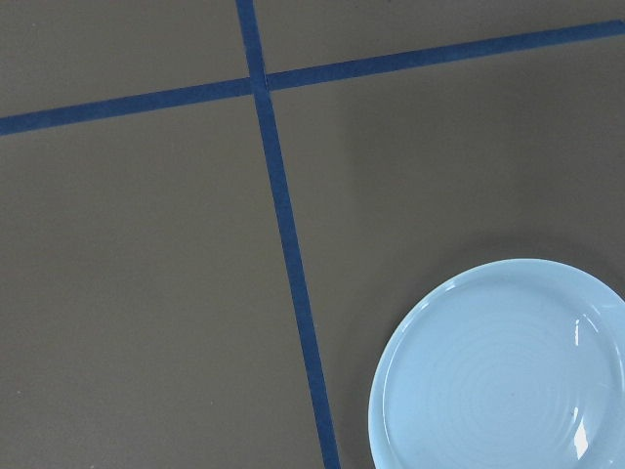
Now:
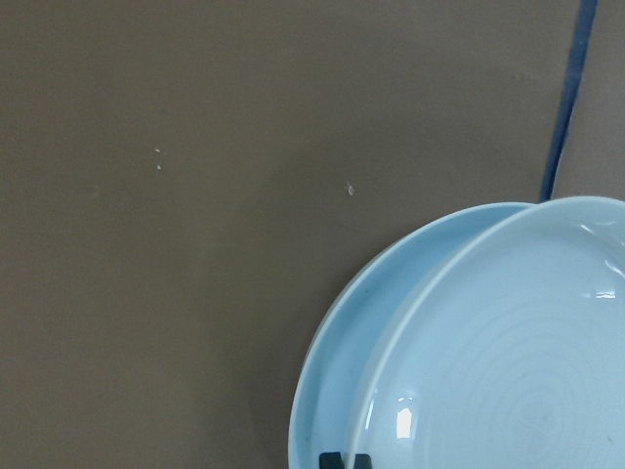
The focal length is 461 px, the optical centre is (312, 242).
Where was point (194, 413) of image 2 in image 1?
out of view
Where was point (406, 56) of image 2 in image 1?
out of view
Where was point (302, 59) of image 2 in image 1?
out of view
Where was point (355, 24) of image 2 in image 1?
out of view
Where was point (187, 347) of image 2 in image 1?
out of view
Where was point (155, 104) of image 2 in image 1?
out of view
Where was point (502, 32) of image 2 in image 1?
out of view
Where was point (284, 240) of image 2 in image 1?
out of view
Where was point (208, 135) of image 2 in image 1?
out of view
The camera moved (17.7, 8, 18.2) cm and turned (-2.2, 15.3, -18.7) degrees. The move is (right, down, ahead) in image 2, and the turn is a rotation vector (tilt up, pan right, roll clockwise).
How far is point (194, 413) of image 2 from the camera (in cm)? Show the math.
In image 1: out of view, so can't triangulate
Estimated depth ≈ 18.9 cm
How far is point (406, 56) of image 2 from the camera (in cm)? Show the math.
In image 1: out of view, so can't triangulate
Estimated depth ≈ 19.4 cm
